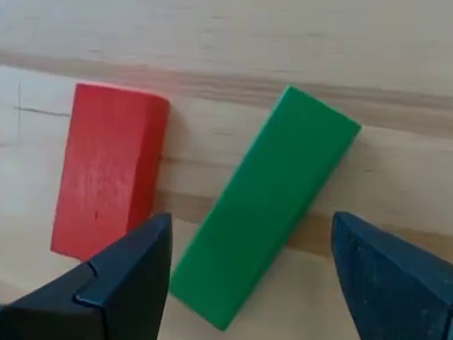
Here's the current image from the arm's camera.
> If the red block at 119,116 tows the green block at 302,142 behind it, which way is the pair heading in the image, left or right?
Left.
> Would a gripper starting at the right edge of the image have less or more risk of hitting the red block at 119,116 than one at the left edge?
Less.
